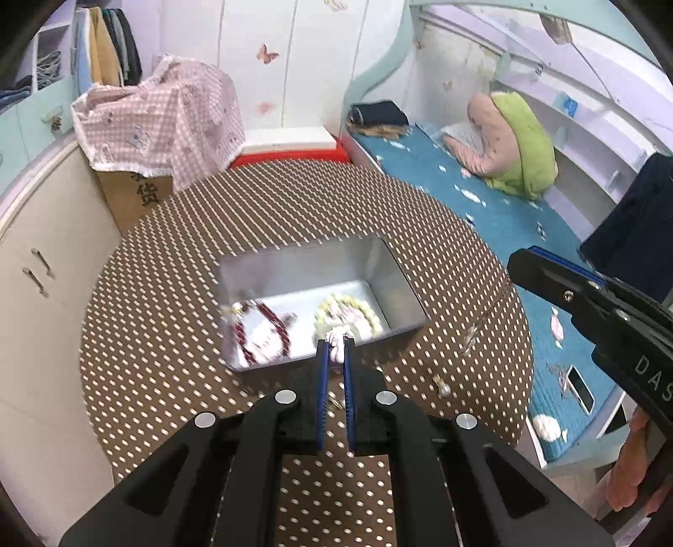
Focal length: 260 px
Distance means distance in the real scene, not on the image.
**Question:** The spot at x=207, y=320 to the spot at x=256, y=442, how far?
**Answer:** It's about 203 mm.

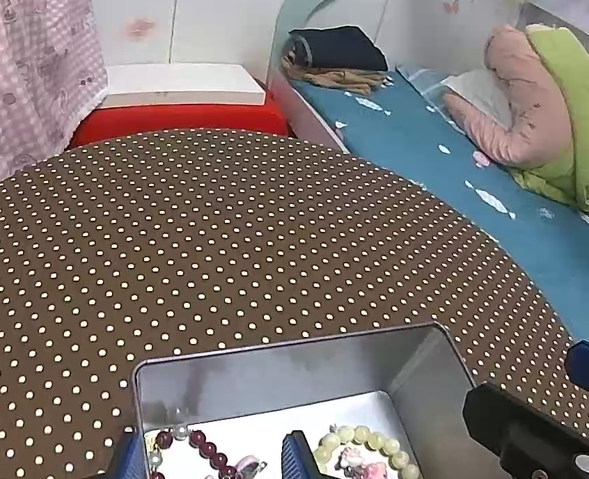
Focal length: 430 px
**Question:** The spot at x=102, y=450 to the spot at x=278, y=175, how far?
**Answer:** It's about 279 mm.

